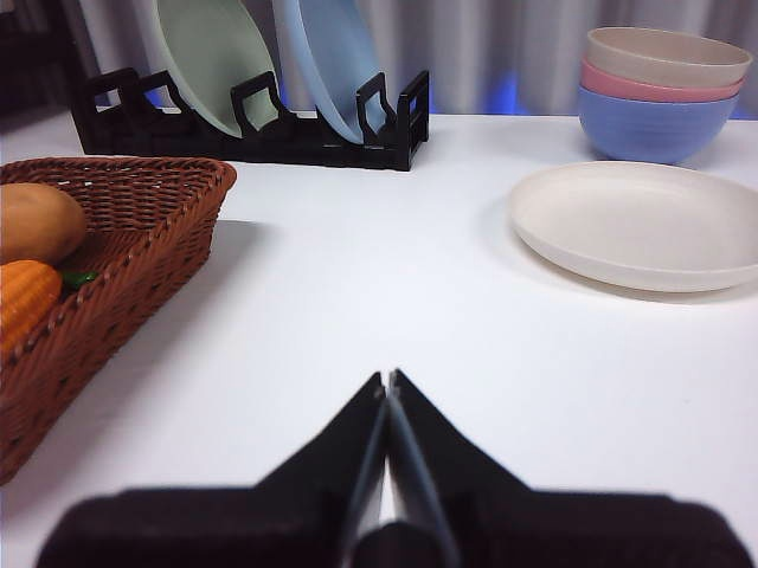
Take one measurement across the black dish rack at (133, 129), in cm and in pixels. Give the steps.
Real size ≈ 40.6 cm
Edge pixels: (73, 117), (427, 121)
Size in the image = √((427 - 73)² + (121 - 117)²) = 354 px
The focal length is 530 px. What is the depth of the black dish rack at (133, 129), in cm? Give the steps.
Depth = focal length × real size / size in the image = 530 × 40.6 / 354 = 60.8 cm
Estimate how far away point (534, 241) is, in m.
0.379
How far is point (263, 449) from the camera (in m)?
0.253
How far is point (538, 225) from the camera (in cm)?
42.7
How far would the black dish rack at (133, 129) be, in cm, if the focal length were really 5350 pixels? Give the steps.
Depth = focal length × real size / size in the image = 5350 × 40.6 / 354 = 613.6 cm
